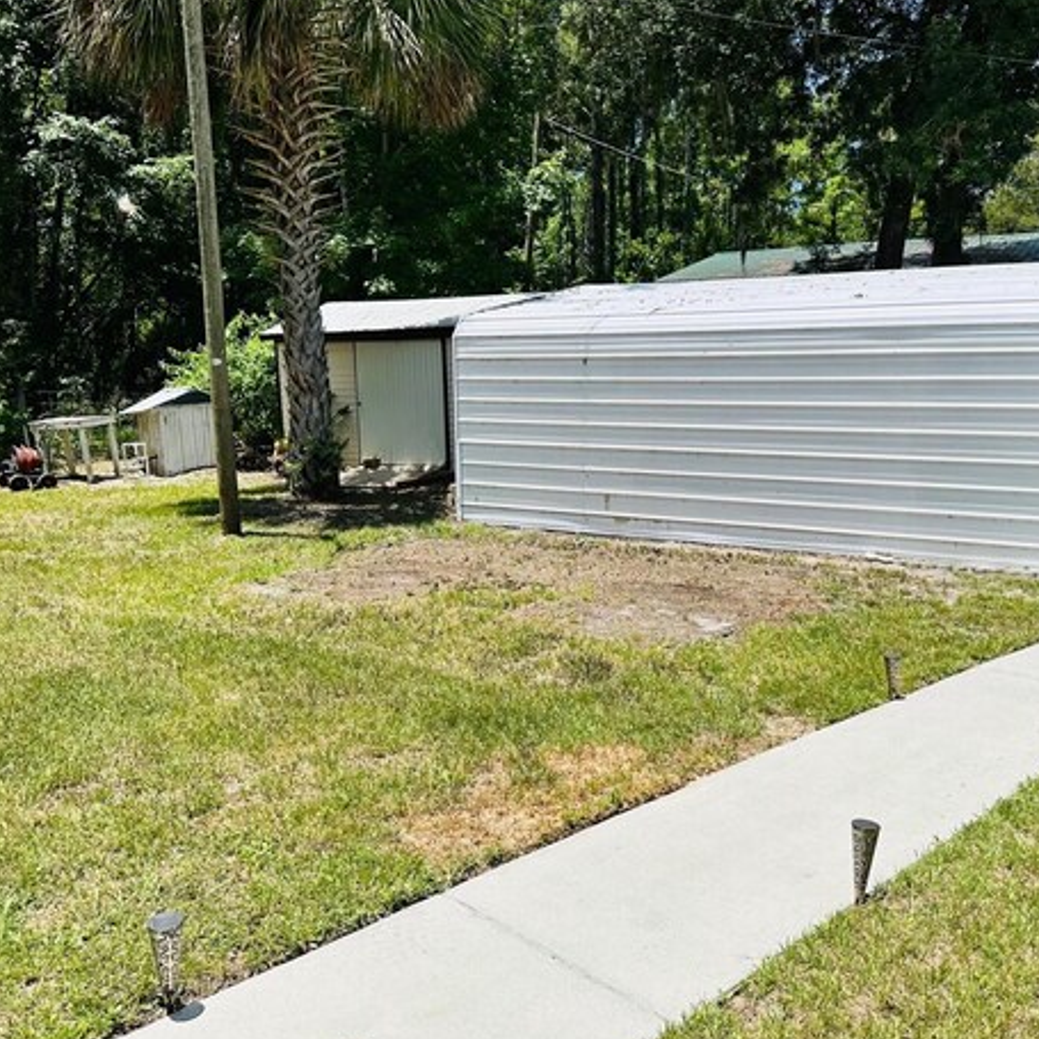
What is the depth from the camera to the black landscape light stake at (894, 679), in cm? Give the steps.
Opposite edges: (890, 652), (895, 700)
Real size across the view ≈ 26.2 cm
Apparent size = sqrt((895 - 890)^2 + (700 - 652)^2) = 48 px
Focal length ≈ 980 px
Distance = focal length * real size / apparent size = 980 * 26.2 / 48 = 534.9 cm
